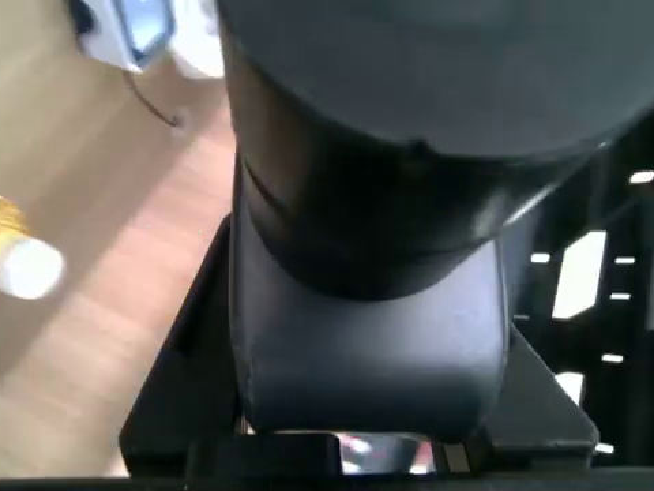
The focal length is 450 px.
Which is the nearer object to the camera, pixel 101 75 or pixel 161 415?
pixel 161 415

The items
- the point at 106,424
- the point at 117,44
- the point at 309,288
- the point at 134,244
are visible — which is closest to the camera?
the point at 309,288

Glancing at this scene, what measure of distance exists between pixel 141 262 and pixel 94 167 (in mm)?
181

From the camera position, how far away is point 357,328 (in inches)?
2.60

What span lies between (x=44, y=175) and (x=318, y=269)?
54.5 cm

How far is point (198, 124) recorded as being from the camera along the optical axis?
2.668 feet

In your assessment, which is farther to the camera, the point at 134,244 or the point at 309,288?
the point at 134,244

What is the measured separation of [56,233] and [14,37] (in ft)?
0.851

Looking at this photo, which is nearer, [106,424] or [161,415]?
[161,415]

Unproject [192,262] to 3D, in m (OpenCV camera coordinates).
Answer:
(-0.219, 0.027, 0.709)

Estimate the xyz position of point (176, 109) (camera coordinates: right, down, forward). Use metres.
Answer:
(-0.248, -0.224, 0.711)

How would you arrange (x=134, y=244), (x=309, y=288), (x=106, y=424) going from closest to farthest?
(x=309, y=288), (x=106, y=424), (x=134, y=244)

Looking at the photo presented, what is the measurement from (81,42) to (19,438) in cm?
49.6

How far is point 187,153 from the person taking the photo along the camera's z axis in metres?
0.810

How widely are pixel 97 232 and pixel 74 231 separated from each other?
5.8 cm

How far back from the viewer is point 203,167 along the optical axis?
805 millimetres

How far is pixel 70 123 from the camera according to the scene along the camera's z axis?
490 mm

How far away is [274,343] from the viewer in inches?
2.55

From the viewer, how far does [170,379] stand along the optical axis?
79 millimetres

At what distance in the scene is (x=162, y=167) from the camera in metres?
0.755

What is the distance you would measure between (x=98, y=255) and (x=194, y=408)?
2.270 feet

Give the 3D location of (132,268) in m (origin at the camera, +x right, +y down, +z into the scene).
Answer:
(-0.310, 0.036, 0.685)

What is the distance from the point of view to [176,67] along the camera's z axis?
65.5cm
